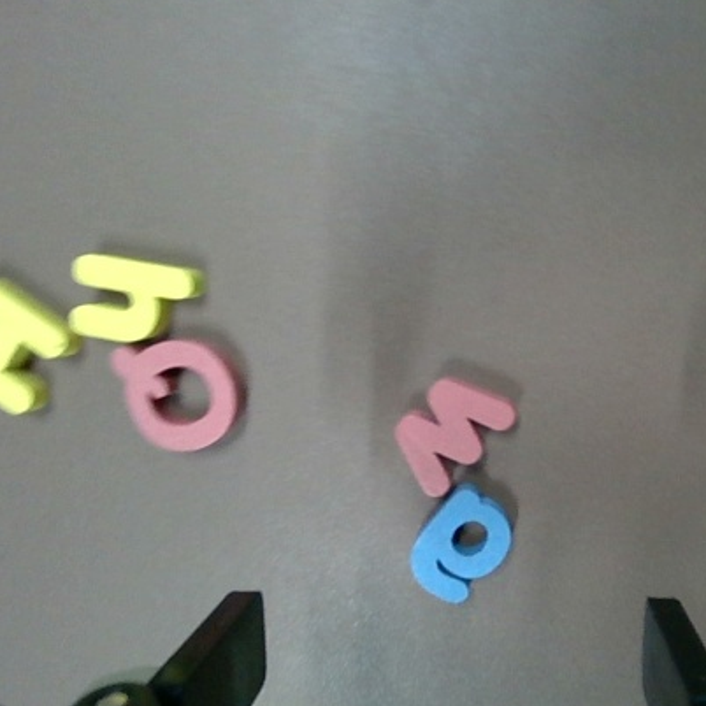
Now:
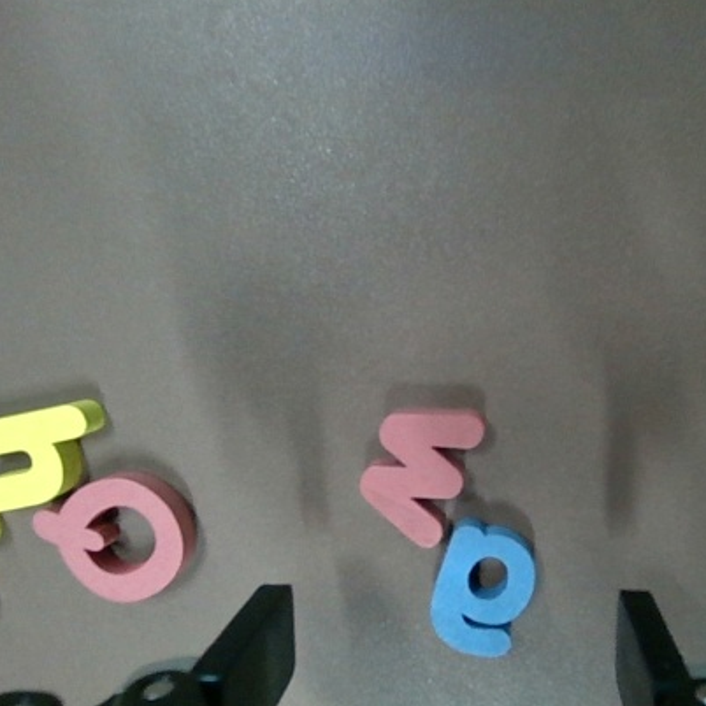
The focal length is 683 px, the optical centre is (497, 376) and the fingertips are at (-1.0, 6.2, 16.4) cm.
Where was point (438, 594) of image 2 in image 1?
[424, 537]
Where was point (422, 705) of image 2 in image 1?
[373, 619]
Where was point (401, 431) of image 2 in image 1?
[446, 395]
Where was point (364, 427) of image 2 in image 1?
[416, 380]
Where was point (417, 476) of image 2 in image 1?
[445, 436]
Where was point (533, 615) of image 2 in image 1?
[494, 579]
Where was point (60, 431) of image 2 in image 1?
[165, 288]
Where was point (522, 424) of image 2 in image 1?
[544, 426]
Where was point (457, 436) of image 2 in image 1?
[490, 416]
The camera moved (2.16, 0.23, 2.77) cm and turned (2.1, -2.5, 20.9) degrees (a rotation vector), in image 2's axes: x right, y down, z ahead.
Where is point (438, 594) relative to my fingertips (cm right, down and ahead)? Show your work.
Same point in image 1: (424, 537)
Lens distortion: small
With the camera's turn undone = (424, 537) rotated by (-2.1, 2.5, -20.9) degrees = (520, 573)
Shift in x = 520 - 438 = 82 px
Pixels from centre = 520 - 497 = 23 px
Depth = (focal length * move right - pixels from centre * move ahead) / shift = (683 * 2.16 - 23 * 2.77) / 82 = (1475.28 - 63.71) / 82 = 1411.57 / 82 = 17.2 cm
Right of the camera = (x - centre x) * depth / focal length = (438 - 497) * 17.2 / 683 = -1.5 cm
Down from the camera = (y - centre y) * depth / focal length = (594 - 376) * 17.2 / 683 = 5.5 cm
From the fingertips = (right, down, depth) - fingertips = (-1.5, 5.5, 17.2) - (-1.0, 6.2, 16.4) = (-0.5, -0.7, 0.8) cm
Between the fingers? maybe
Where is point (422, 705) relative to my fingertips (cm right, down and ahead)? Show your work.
Same point in image 1: (373, 619)
Lens distortion: small
With the camera's turn undone = (373, 619) rotated by (-2.1, 2.5, -20.9) degrees = (501, 669)
Shift in x = 501 - 422 = 79 px
Pixels from centre = 501 - 497 = 4 px
Depth = (focal length * move right - pixels from centre * move ahead) / shift = (683 * 2.16 - 4 * 2.77) / 79 = (1475.28 - 11.08) / 79 = 1464.2 / 79 = 18.5 cm
Right of the camera = (x - centre x) * depth / focal length = (422 - 497) * 18.5 / 683 = -2.0 cm
Down from the camera = (y - centre y) * depth / focal length = (705 - 376) * 18.5 / 683 = 8.9 cm
From the fingertips = (right, down, depth) - fingertips = (-2.0, 8.9, 18.5) - (-1.0, 6.2, 16.4) = (-1.0, 2.7, 2.1) cm
Between the fingers? no
